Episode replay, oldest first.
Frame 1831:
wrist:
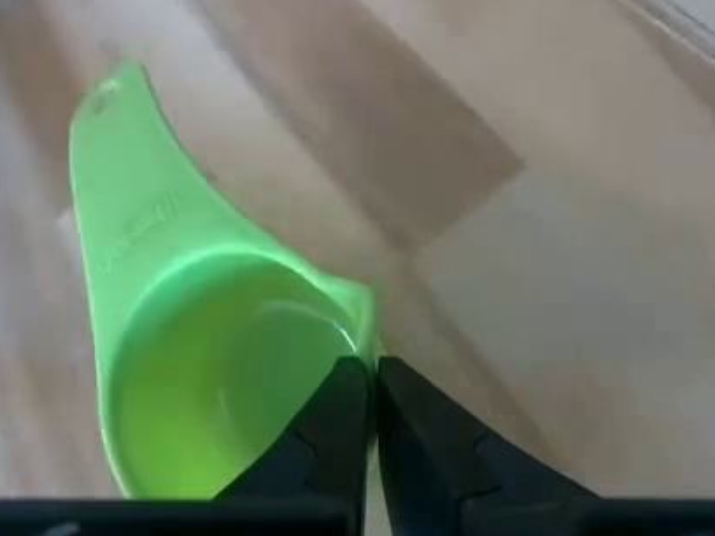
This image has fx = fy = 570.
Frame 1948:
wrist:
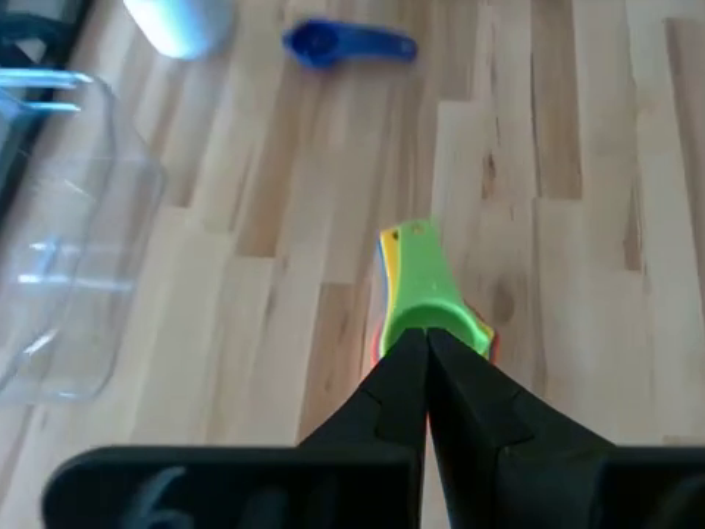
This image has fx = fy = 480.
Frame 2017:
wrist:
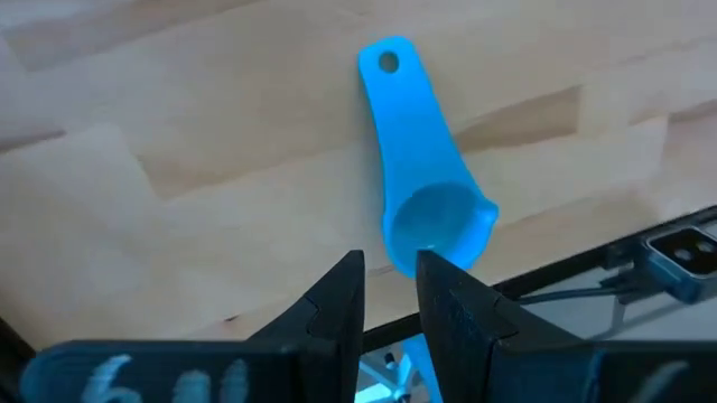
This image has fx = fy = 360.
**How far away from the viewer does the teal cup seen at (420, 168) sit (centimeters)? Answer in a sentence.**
I'd estimate 18.5cm.

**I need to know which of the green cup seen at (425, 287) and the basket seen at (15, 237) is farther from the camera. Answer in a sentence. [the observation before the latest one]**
The more distant is the basket.

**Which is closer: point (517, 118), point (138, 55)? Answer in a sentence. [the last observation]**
Pretty sure it's point (138, 55).

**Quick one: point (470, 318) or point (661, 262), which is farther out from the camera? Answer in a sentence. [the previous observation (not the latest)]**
I think point (661, 262).

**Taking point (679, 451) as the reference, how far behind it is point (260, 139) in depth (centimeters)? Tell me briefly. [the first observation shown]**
Roughly 6.7cm.

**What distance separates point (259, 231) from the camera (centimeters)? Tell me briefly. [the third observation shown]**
About 21.2cm from the camera.

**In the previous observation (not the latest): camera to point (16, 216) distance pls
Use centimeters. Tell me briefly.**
Looks like 48.1cm.

